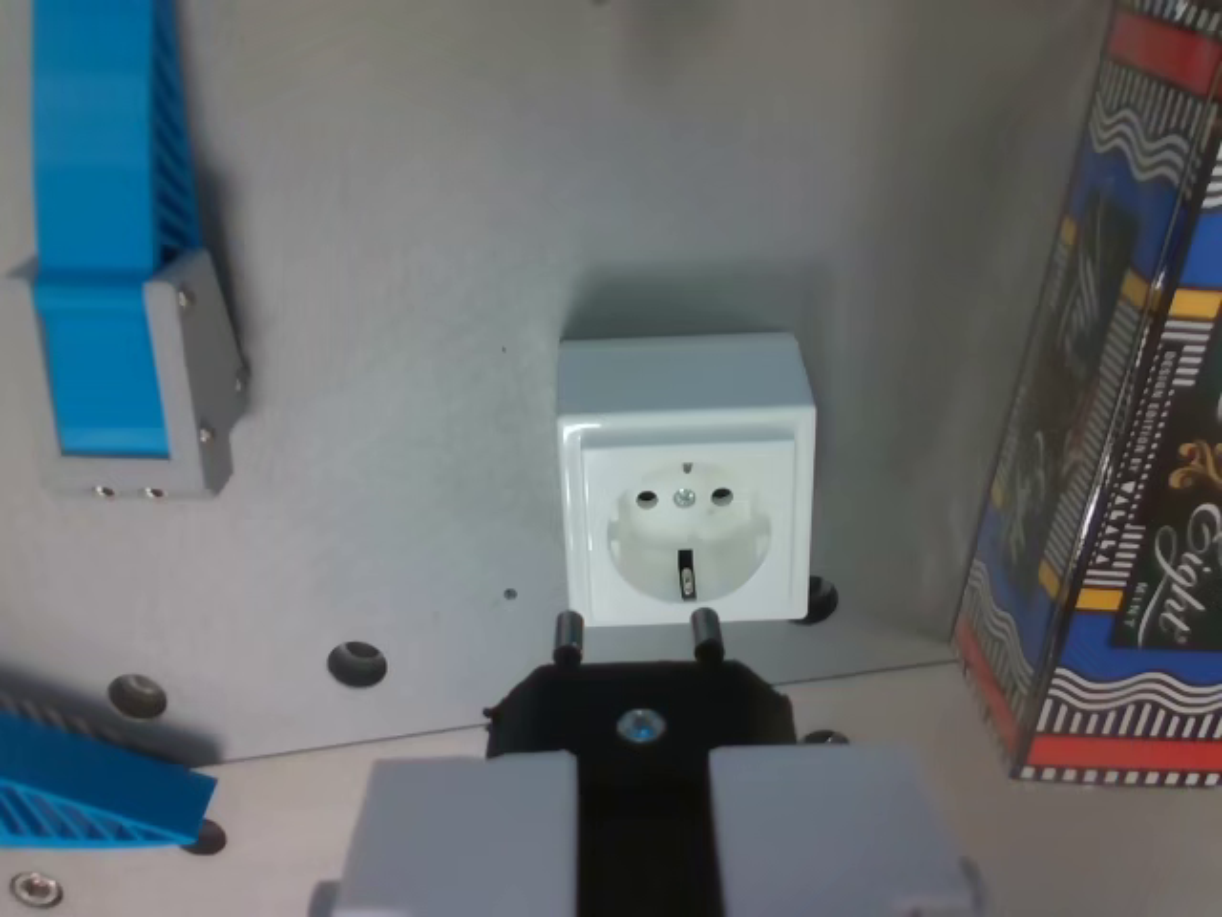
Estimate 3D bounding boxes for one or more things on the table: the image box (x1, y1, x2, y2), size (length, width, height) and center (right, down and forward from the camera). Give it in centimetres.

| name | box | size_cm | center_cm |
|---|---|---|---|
| white power socket | [558, 334, 815, 627] | [6.1, 6.0, 4.8] | [1.8, 0.3, 30.0] |

